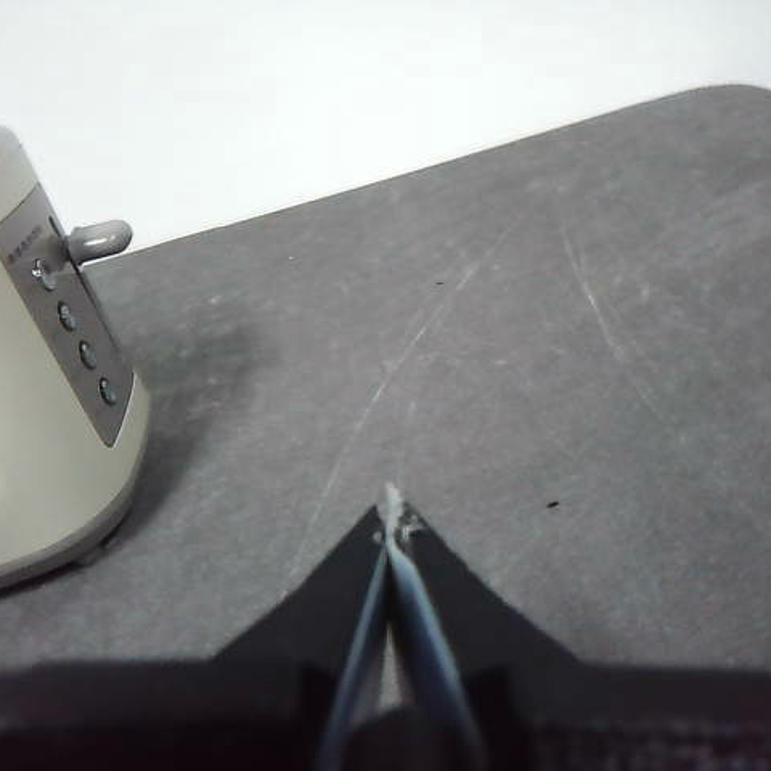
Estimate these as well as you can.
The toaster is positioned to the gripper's left.
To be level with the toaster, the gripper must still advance 6 inches.
